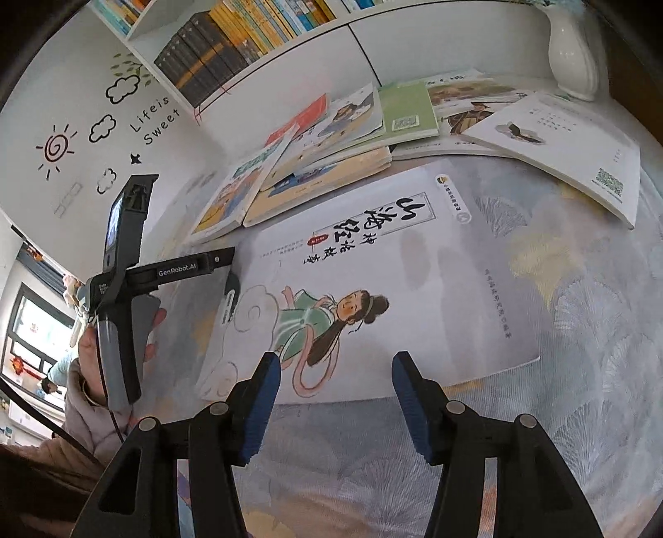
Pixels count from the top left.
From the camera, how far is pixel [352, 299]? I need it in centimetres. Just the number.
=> 15.8
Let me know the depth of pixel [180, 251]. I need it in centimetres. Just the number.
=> 34.4
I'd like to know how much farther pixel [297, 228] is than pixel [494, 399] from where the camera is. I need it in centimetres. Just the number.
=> 12.9
